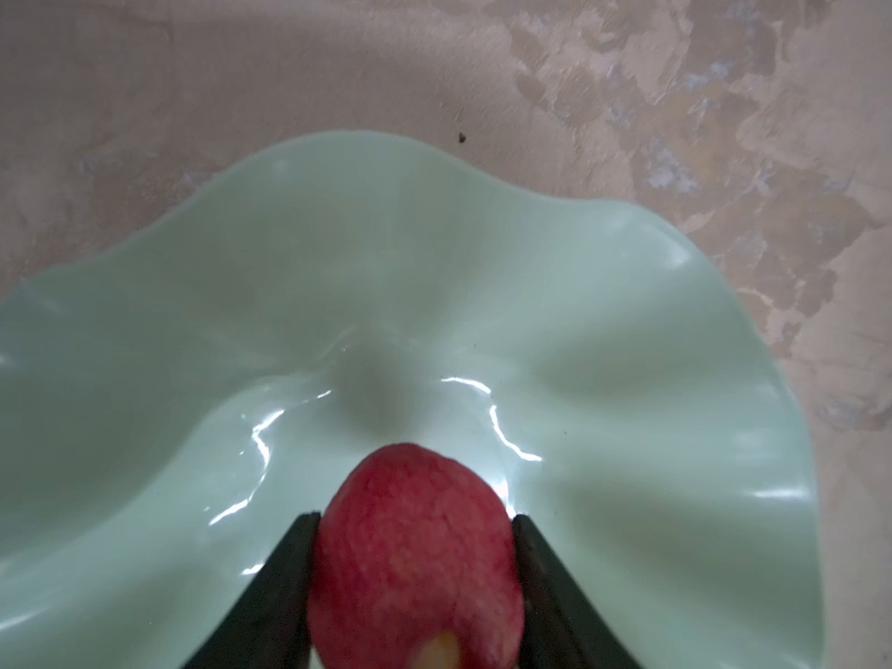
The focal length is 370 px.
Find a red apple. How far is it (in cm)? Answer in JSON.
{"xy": [416, 591], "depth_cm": 7.1}
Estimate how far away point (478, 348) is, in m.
0.142
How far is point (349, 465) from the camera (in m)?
0.147
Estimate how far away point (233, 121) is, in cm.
13.0
